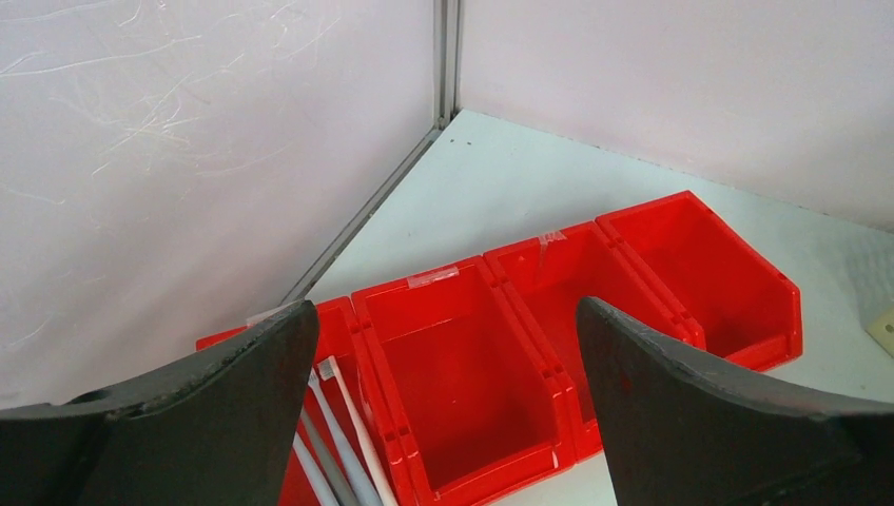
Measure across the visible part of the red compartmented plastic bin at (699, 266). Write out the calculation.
Physical span ≈ 18.7 cm
Edges: (647, 202), (788, 359)
Span in the image = √((788 − 647)² + (359 − 202)²) = 211 px
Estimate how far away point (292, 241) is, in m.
0.498
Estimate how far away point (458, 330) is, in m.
0.440
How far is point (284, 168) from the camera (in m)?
0.445
